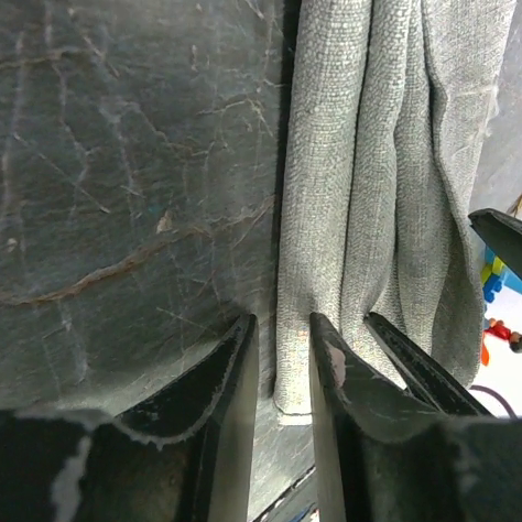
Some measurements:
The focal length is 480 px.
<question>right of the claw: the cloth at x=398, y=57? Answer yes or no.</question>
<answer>yes</answer>
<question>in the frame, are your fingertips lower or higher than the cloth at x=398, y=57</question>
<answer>The fingertips are lower in the frame.</answer>
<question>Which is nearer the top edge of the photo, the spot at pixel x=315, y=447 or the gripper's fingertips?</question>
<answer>The gripper's fingertips are nearer the top of the photo than the spot at pixel x=315, y=447.</answer>
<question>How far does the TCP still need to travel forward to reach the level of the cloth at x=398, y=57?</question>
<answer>Close to 1.1 in.</answer>
